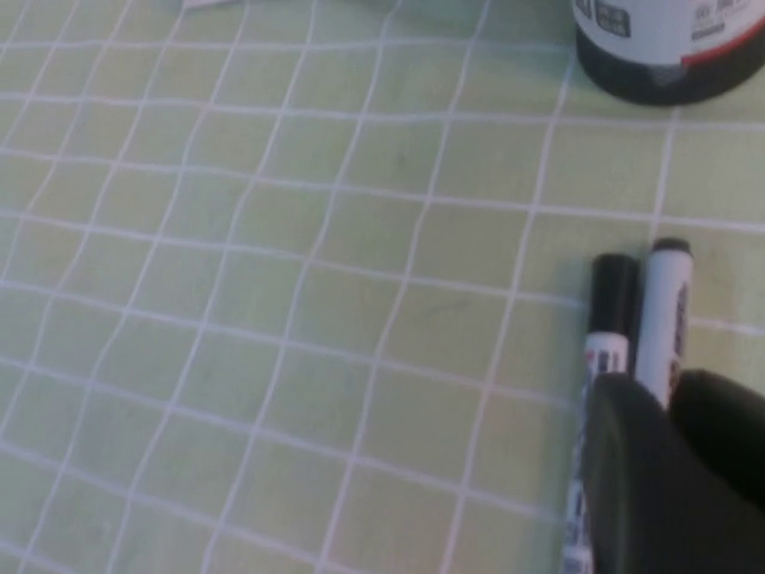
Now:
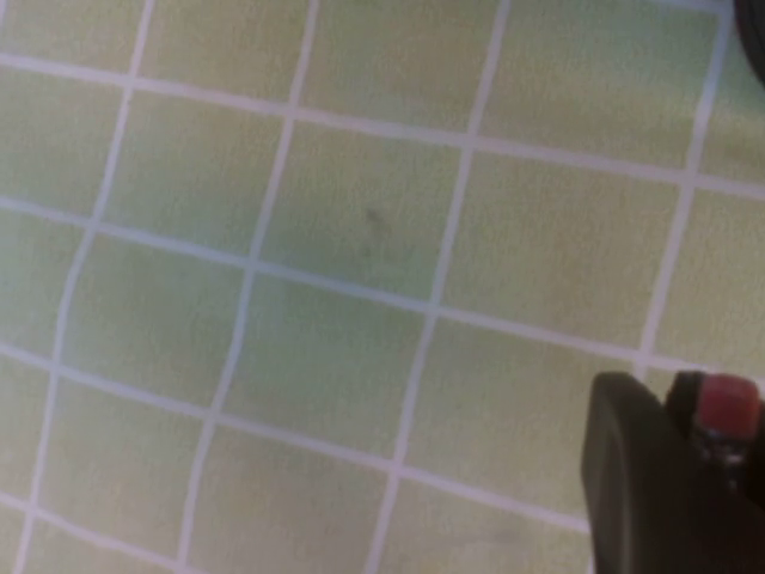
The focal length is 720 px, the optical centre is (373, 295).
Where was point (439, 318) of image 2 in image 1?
[431, 202]
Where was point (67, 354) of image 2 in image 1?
[234, 245]
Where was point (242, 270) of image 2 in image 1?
[330, 191]
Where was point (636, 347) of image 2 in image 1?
[531, 202]
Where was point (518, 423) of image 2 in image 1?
[470, 246]
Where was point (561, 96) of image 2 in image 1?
[494, 93]
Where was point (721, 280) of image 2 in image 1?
[571, 164]
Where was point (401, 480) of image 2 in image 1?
[408, 283]
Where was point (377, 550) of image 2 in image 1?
[394, 319]
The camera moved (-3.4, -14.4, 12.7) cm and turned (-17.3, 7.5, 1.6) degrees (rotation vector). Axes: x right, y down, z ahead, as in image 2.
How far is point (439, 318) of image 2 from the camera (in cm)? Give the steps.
Same point in image 1: (431, 202)
Lens distortion: small
With the camera's turn undone = (431, 202) rotated by (17.3, -7.5, -1.6) degrees = (331, -36)
Shift in y = -36 − 318 = -354 px
Pixels from centre = -36 − 295 = -331 px
Depth = (focal length × move down − pixels from centre × move ahead) ÷ shift = (720 × (-14.4) − (-331) × 12.7) ÷ (-354) = (-10368 − (-4203.7)) ÷ (-354) = -6164.3 ÷ (-354) = 17.4 cm
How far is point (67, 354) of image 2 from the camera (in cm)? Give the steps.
Same point in image 1: (234, 245)
Lens distortion: small
With the camera's turn undone = (234, 245) rotated by (17.3, -7.5, -1.6) degrees = (114, 14)
Shift in y = 14 − 354 = -340 px
Pixels from centre = 14 − 295 = -281 px
Depth = (focal length × move down − pixels from centre × move ahead) ÷ shift = (720 × (-14.4) − (-281) × 12.7) ÷ (-340) = (-10368 − (-3568.7)) ÷ (-340) = -6799.3 ÷ (-340) = 20.0 cm
